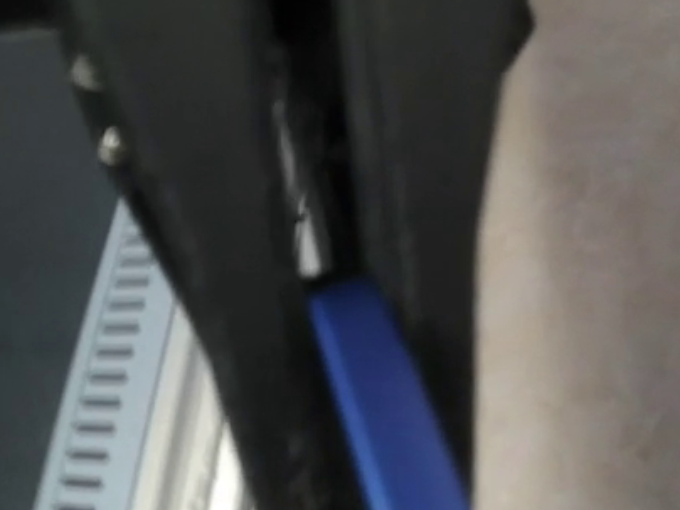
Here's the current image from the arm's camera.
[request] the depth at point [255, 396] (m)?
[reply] 0.078 m
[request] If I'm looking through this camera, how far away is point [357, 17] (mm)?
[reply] 78 mm
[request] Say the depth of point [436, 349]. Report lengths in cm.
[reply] 8.1 cm
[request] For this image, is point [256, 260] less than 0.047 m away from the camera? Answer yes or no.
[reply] no
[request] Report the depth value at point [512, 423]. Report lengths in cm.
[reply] 28.0 cm
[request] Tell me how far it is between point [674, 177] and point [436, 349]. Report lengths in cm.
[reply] 26.8 cm
